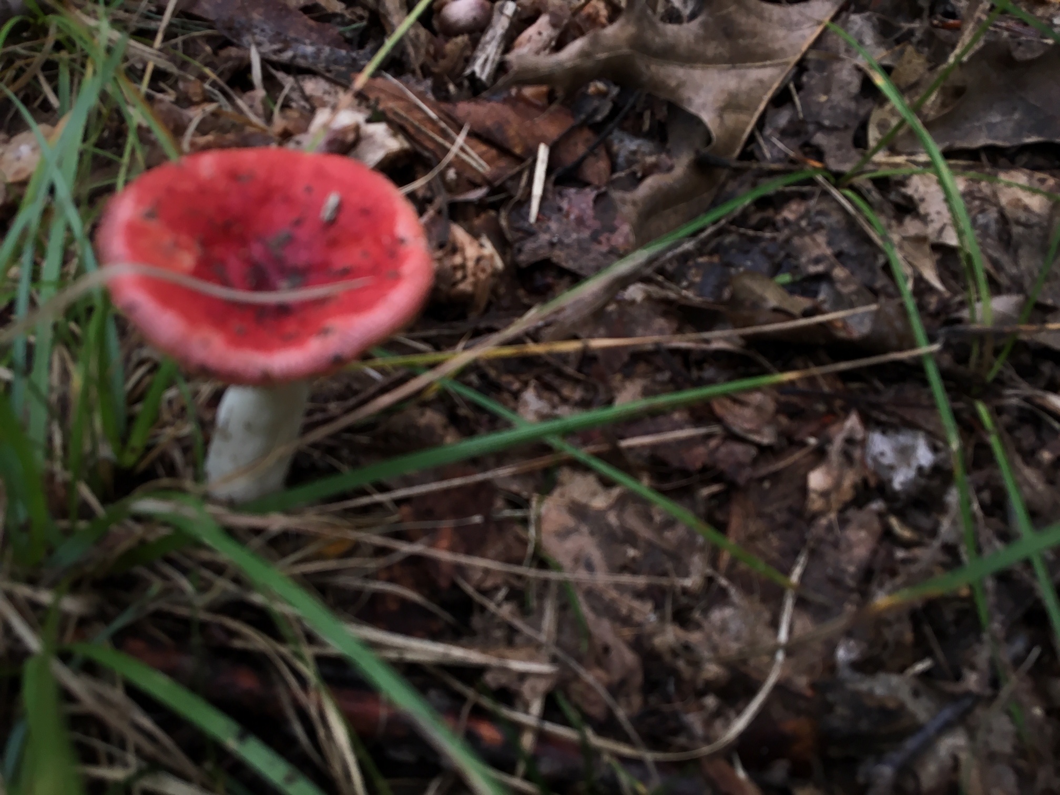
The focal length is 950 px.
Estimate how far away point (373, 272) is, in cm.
16.4
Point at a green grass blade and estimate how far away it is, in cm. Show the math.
Pixel: (510, 442)
Edges: (243, 506), (875, 357)
Span in pixels = √((875 − 243)² + (506 − 357)²) = 649 px
True span ≈ 11.2 cm
Distance = focal length × true span ÷ span in pixels = 950 × 11.2 ÷ 649 = 16.4 cm
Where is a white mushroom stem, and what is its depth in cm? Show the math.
Pixel: (253, 439)
Edges: (222, 499), (283, 384)
Span in pixels = √((283 − 222)² + (499 − 384)²) = 130 px
True span ≈ 2.5 cm
Distance = focal length × true span ÷ span in pixels = 950 × 2.5 ÷ 130 = 18.3 cm
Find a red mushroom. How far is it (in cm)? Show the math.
Pixel: (265, 253)
Edges: (214, 495), (297, 152)
Span in pixels = √((297 − 214)² + (495 − 152)²) = 353 px
True span ≈ 6.1 cm
Distance = focal length × true span ÷ span in pixels = 950 × 6.1 ÷ 353 = 16.4 cm
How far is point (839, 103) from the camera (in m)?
0.274
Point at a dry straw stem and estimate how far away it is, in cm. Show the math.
Pixel: (660, 756)
Edges: (492, 711), (781, 667)
Span in pixels = √((781 − 492)² + (711 − 667)²) = 292 px
True span ≈ 5.4 cm
Distance = focal length × true span ÷ span in pixels = 950 × 5.4 ÷ 292 = 17.6 cm
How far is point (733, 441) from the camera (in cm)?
21.7
